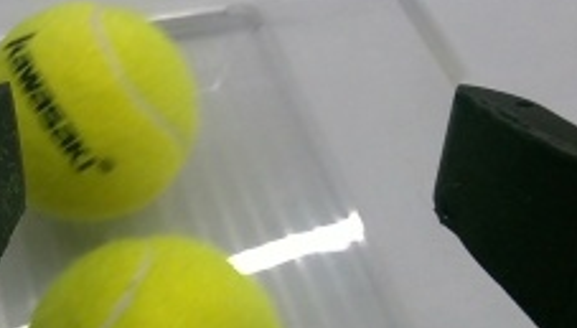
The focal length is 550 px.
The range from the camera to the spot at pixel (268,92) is 23 cm.
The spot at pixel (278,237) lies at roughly 20 cm from the camera.
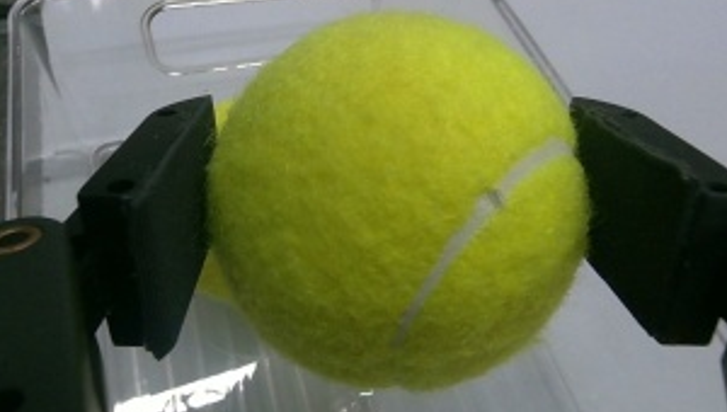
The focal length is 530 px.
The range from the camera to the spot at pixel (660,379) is 20 cm.
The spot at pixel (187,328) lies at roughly 18 cm from the camera.
